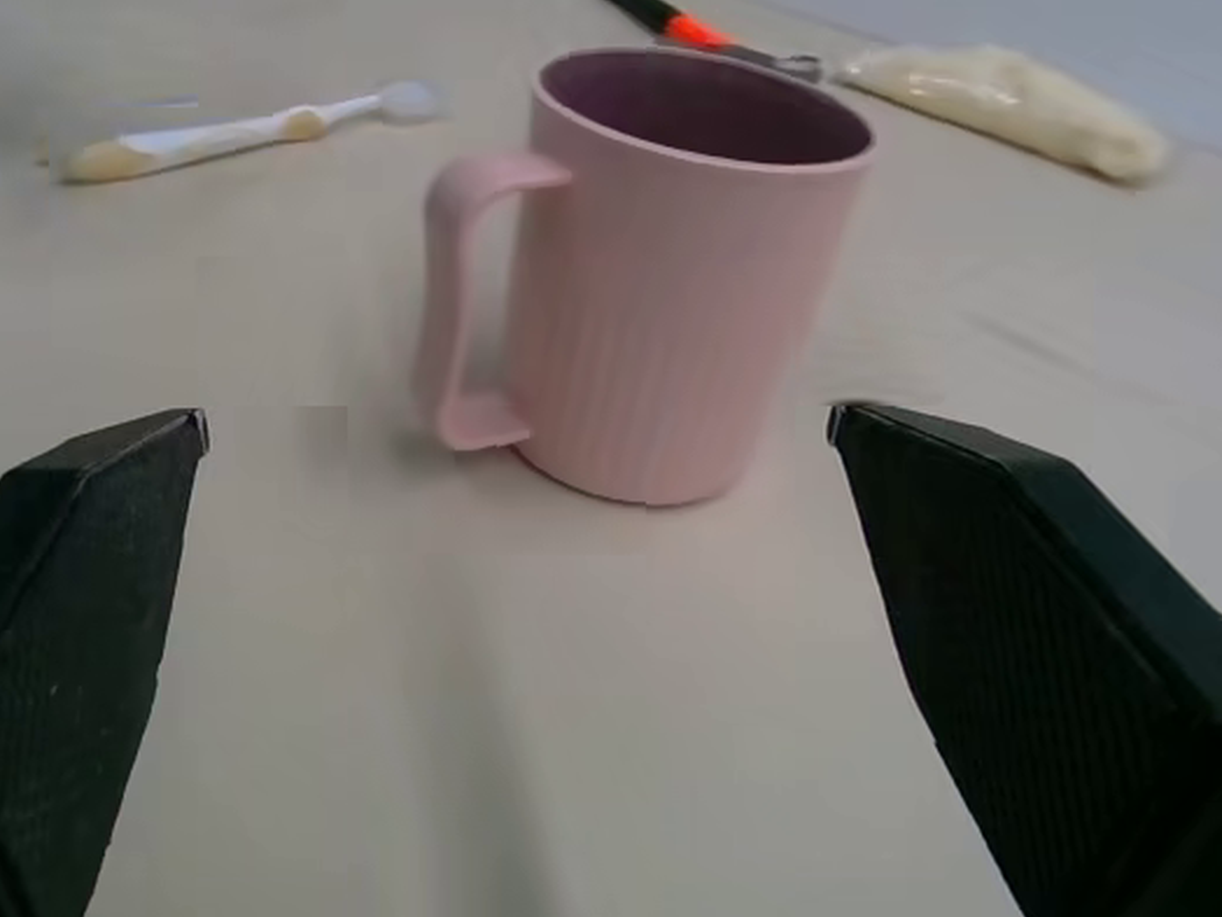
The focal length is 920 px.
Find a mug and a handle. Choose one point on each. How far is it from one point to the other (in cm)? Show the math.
Mug: pixel (686, 180), depth: about 18.3 cm
Handle: pixel (474, 421), depth: about 23.3 cm
Gap in the image plane: about 6.6 cm
Depth gap = 23.3 - 18.3 = 5.0 cm
Total distance = sqrt(gap in the image plane^2 + depth gap^2) = sqrt(6.6^2 + 5.0^2) = 8.3 cm
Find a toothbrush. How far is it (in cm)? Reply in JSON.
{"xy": [406, 101], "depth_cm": 44.3}
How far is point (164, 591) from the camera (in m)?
0.089
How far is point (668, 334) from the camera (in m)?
0.204
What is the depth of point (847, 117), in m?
0.214
